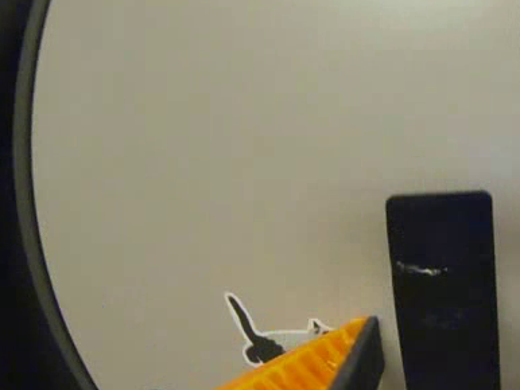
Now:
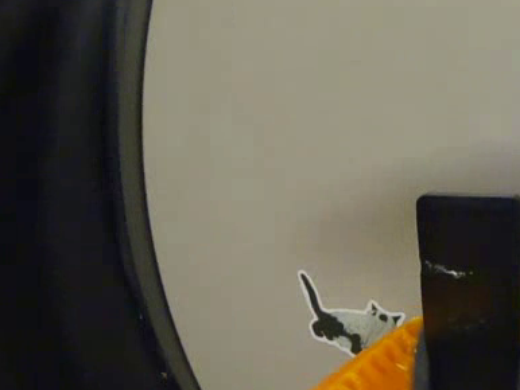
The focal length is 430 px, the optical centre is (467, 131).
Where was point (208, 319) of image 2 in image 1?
[164, 338]
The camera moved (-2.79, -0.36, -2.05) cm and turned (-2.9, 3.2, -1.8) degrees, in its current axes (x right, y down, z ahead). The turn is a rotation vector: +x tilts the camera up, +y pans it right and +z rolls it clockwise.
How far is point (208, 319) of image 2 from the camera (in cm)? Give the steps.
Same point in image 1: (164, 338)
Lens distortion: too large to triangulate
Depth ~ 15.4 cm
